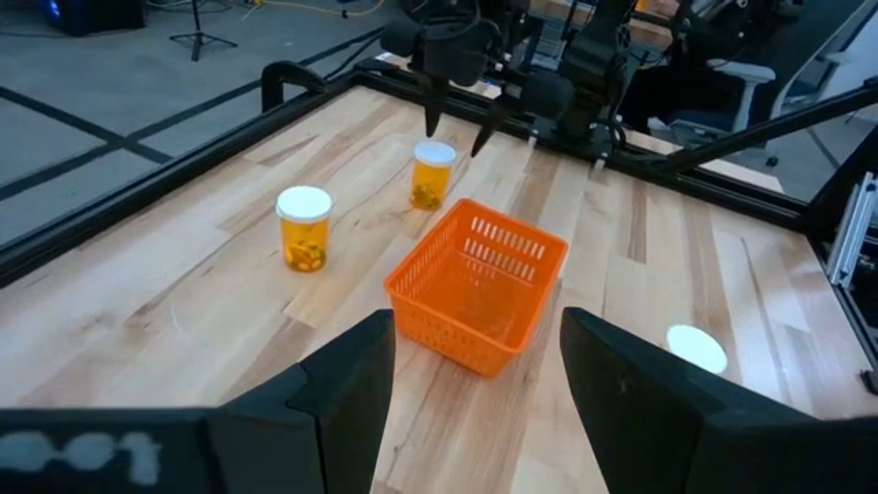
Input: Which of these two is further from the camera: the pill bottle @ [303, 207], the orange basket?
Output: the orange basket
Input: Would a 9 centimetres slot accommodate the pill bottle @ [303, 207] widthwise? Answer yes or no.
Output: yes
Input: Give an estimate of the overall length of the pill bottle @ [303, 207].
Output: 7.5 centimetres
